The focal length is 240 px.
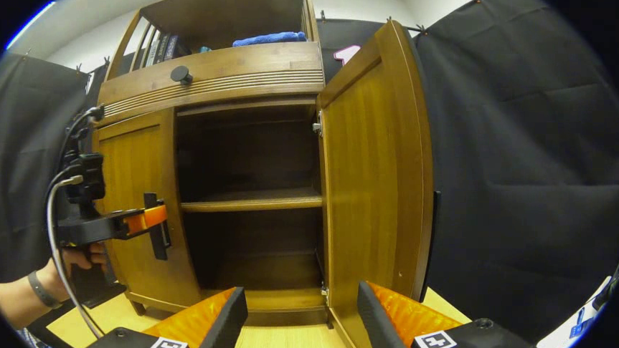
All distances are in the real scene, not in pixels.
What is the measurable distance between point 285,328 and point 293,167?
0.597 m

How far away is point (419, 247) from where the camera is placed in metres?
0.144

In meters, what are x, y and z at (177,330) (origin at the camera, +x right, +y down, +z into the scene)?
(-0.063, 0.085, 0.072)

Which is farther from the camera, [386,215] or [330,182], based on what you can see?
[330,182]

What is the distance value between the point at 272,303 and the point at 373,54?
0.615 meters

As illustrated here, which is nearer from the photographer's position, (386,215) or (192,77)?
(386,215)

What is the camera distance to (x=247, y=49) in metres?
0.419

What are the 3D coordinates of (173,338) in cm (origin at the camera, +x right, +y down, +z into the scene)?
(-6.1, 8.4, 6.4)

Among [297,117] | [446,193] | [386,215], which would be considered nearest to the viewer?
[386,215]

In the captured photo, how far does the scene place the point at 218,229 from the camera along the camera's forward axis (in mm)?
804

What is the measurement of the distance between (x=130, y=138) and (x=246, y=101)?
0.274m

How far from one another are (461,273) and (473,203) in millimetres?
393

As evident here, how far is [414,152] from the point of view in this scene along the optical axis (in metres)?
0.151

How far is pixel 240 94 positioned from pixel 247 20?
56.8 cm

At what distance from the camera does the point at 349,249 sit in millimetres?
312

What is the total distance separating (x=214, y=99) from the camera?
0.407 metres

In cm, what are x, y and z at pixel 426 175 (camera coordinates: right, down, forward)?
(8.0, 0.0, 14.2)

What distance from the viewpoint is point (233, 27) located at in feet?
2.304

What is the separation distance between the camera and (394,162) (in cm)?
18.5

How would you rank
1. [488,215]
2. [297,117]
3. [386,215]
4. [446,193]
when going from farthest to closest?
[446,193] → [488,215] → [297,117] → [386,215]

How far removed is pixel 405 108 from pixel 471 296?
1.164 metres

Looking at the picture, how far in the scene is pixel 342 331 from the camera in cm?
33.9

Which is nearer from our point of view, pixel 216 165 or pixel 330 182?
pixel 330 182
